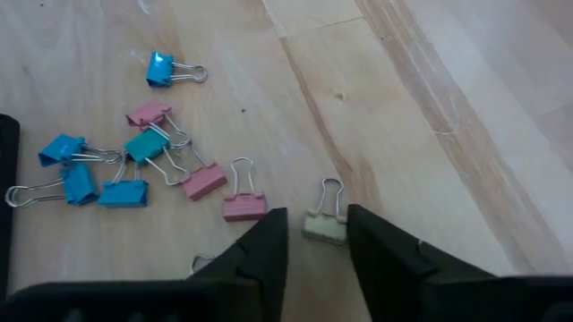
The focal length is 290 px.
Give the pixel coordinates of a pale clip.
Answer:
(324, 227)

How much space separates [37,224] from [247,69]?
0.102m

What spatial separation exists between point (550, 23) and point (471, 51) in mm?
50

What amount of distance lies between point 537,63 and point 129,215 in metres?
0.197

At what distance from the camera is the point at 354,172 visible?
0.388 ft

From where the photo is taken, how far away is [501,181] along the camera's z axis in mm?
120

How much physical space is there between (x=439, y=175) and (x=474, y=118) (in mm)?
34

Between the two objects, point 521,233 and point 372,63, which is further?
point 372,63

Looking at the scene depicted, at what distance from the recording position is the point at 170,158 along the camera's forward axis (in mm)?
116

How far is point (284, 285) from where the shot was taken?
0.304 ft

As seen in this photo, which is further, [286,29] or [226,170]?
[286,29]

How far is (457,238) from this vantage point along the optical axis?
0.366ft

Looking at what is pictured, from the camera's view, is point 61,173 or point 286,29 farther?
point 286,29

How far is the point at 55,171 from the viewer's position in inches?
4.43

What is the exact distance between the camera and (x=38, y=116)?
0.119 m

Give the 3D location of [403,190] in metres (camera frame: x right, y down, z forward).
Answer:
(0.046, 0.011, 0.117)

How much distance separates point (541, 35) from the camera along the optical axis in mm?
146

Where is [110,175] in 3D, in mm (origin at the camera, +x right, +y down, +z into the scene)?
(-70, 5, 113)
